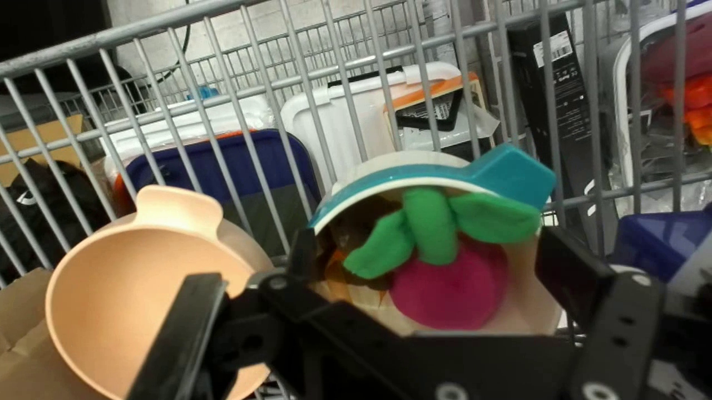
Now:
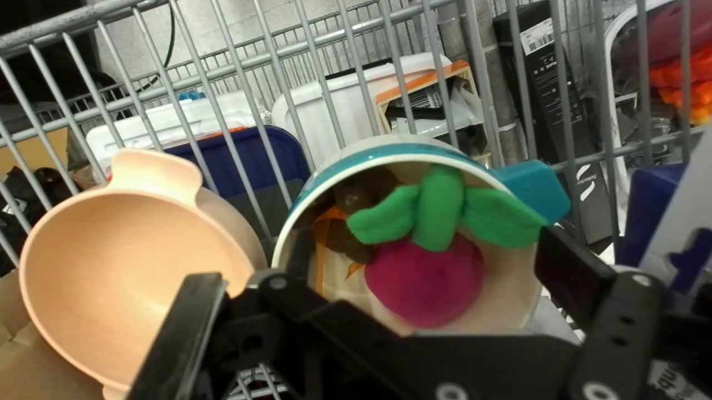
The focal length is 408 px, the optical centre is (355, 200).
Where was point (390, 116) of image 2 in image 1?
[398, 124]
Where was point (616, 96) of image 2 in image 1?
[629, 112]
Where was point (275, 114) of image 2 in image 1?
[283, 116]
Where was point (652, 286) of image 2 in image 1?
on the gripper
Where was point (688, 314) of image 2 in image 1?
on the gripper
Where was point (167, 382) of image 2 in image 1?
on the gripper
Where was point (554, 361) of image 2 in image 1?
on the gripper
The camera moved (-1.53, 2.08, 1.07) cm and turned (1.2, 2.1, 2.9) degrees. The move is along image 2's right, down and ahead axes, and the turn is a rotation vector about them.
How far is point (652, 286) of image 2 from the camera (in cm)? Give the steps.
Same point in image 1: it moves with the camera, so can't triangulate
Depth by eye ≈ 10.1 cm
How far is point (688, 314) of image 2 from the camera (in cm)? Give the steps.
Same point in image 1: it moves with the camera, so can't triangulate
Depth by eye ≈ 10.3 cm
